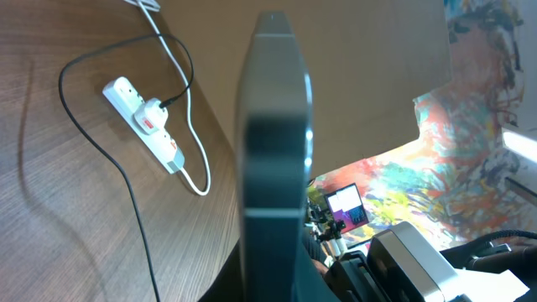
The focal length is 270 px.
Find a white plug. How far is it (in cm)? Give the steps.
Pixel: (149, 114)
Edge pixels: (142, 104), (161, 128)
Size in pixels = √((161 − 142)² + (128 − 104)²) = 31 px
Actual size ≈ 5.3 cm
Depth = focal length × actual size / size in pixels = 270 × 5.3 / 31 = 46.2 cm
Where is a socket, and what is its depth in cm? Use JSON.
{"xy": [120, 92], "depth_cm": 45.8}
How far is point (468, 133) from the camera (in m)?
2.638
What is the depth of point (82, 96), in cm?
41.2
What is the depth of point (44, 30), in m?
0.387
